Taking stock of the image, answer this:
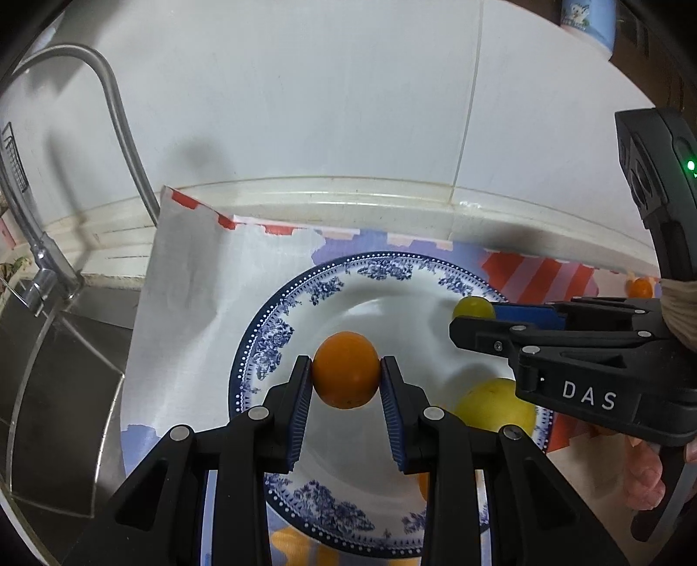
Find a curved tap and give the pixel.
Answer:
[120, 122]

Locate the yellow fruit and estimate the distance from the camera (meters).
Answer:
(492, 404), 0.110 meters

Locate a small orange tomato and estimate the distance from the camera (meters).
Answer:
[346, 370], 0.108 meters

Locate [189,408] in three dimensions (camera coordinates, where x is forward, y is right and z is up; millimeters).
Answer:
(158, -113, -81)

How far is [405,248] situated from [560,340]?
165 mm

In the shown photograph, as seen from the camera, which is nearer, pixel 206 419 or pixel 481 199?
pixel 206 419

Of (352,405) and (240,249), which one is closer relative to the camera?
(352,405)

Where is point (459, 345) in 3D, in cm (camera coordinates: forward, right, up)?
(13.8, 6.3, -2.7)

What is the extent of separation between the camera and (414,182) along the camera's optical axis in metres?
0.215

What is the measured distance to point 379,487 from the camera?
0.120 metres

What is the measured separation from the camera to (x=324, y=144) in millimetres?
195

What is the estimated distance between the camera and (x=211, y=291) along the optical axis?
0.652ft

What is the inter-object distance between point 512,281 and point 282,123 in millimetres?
248

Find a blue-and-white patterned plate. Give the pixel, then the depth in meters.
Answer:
(262, 344), 0.170 meters

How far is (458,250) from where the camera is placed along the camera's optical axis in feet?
0.759

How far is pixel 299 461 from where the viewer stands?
0.127 metres

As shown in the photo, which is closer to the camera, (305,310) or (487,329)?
(487,329)

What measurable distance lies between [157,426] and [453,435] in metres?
0.207

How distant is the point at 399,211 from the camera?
0.224 metres

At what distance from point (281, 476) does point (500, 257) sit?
10.11 inches

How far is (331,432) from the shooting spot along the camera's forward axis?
0.142 m
